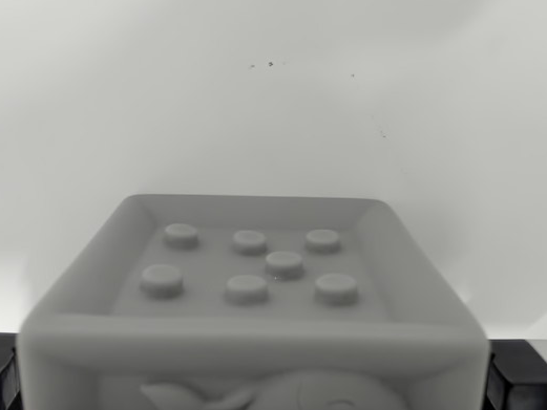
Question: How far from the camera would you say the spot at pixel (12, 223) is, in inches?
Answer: roughly 4.3in

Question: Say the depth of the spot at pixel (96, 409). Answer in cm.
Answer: roughly 6.5cm

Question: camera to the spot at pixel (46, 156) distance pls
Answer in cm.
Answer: roughly 10.4cm

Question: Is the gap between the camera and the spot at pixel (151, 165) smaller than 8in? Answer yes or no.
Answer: yes

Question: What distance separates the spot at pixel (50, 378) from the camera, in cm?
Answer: roughly 6.3cm

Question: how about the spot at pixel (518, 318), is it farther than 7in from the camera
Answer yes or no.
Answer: no

